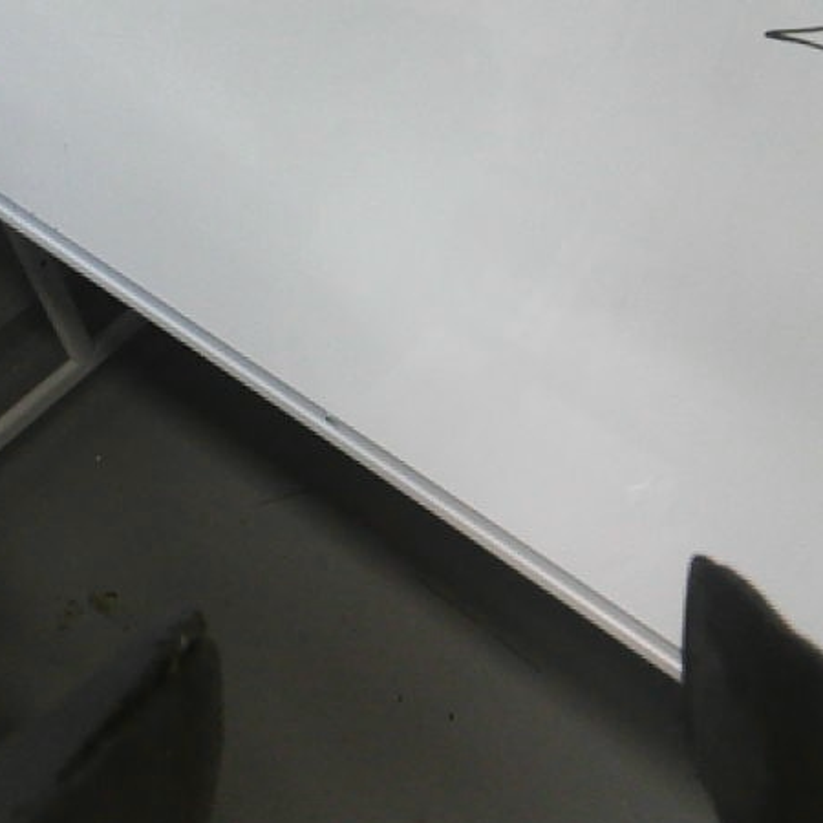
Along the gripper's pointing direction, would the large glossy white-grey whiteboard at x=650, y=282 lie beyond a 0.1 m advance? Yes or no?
Yes.
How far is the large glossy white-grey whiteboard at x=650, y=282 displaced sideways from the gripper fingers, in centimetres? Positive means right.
9.6
